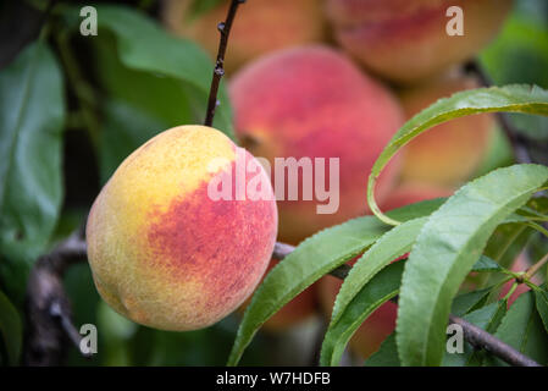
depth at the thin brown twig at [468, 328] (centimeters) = 33.0
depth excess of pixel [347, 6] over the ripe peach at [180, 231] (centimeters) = 18.3
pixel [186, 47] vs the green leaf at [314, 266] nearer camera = green leaf at [314, 266]
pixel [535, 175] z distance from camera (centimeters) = 33.2
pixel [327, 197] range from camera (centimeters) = 46.7
